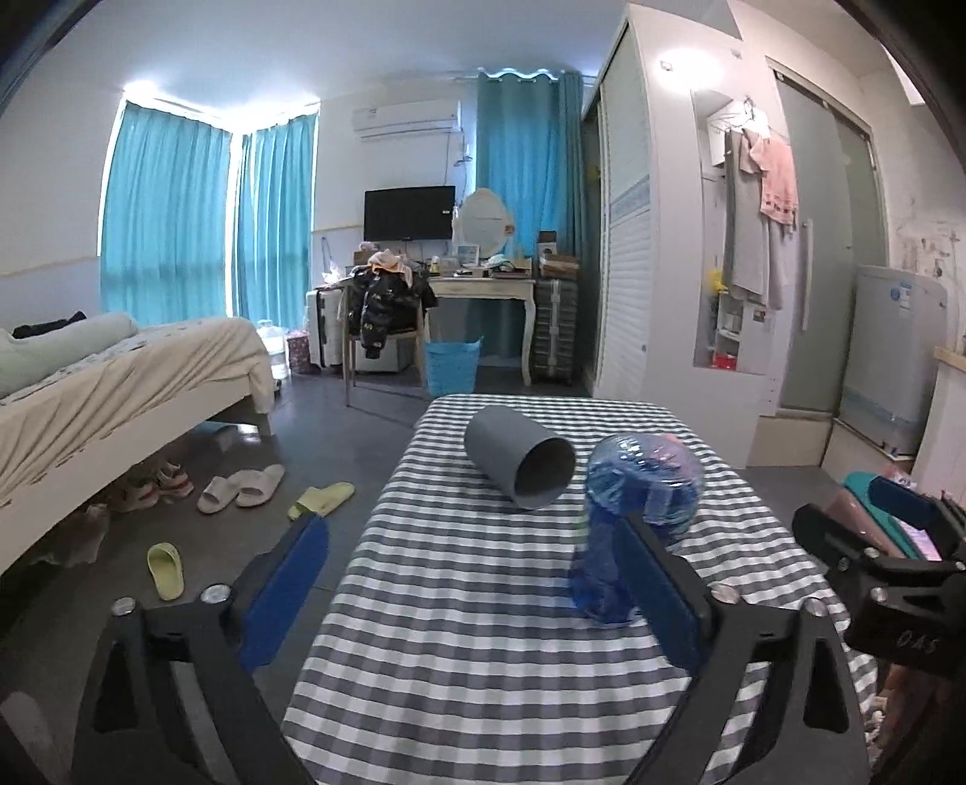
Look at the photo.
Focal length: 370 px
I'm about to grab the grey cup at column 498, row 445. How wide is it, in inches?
It measures about 2.6in.

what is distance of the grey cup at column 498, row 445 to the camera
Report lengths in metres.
0.326m.

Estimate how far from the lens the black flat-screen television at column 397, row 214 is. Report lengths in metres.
About 2.552m.

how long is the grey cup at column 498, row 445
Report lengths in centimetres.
Maybe 11.2cm.

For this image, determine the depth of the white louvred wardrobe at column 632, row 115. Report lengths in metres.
Estimated at 1.126m.

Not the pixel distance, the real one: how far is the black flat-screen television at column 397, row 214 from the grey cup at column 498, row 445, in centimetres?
~278.5cm

